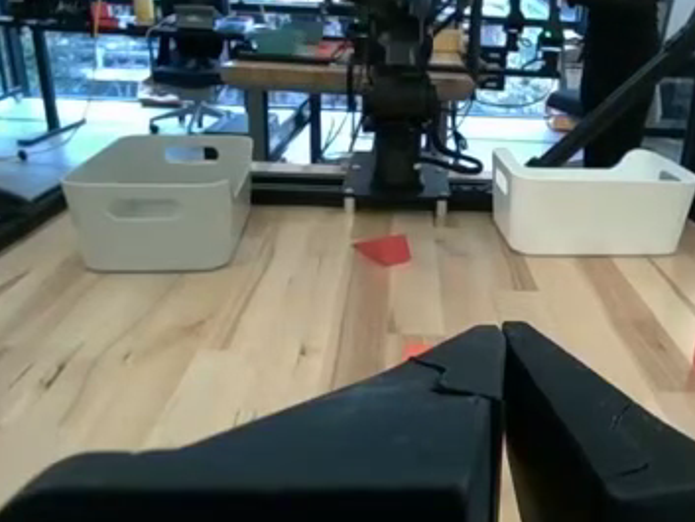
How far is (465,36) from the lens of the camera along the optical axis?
2358 mm

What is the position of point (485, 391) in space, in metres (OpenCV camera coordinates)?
(0.017, 0.016, 0.075)

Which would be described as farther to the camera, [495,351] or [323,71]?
[323,71]

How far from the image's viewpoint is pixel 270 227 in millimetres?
704

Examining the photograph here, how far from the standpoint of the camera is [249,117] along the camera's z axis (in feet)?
6.92

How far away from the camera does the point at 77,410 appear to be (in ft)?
1.35

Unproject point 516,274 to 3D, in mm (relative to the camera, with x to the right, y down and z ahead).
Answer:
(162, 13, 591)

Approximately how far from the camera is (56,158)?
3942 millimetres

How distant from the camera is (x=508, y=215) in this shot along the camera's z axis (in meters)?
0.63

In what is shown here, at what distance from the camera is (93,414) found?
407 millimetres

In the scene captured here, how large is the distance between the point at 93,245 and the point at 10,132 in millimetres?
4393

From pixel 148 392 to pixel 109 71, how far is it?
4.53m

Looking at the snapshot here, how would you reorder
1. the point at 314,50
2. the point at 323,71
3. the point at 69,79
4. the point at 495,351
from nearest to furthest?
the point at 495,351 < the point at 323,71 < the point at 314,50 < the point at 69,79

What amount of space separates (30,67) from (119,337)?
475.9cm

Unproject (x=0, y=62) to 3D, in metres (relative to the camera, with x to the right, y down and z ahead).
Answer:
(-2.298, -1.342, 4.592)

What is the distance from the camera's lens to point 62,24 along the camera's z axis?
4.09 metres

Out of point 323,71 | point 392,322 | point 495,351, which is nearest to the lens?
point 495,351

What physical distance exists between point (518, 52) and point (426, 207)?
6.691 ft

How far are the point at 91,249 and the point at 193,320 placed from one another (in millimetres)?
126

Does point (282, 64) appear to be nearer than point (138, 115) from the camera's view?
Yes

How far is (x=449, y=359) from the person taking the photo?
88mm

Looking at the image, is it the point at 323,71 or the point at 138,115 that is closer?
the point at 323,71

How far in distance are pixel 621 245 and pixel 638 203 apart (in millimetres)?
47
